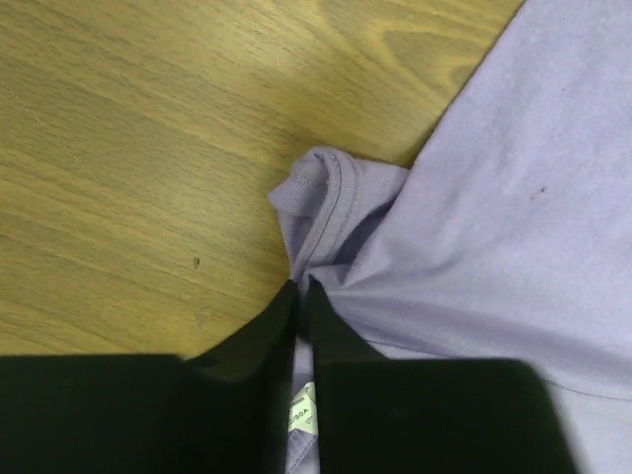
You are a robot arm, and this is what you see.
Prompt: Tell me the distance from the camera to point (24,315).
Response: 0.165 m

Prompt: Tell me the distance from the camera to point (39,17).
Response: 0.126 m

Prompt: Tell me the distance from the camera to point (287,80).
Response: 0.135 m

Prompt: Tell me the distance from the camera to point (341,159).
Response: 0.134 m

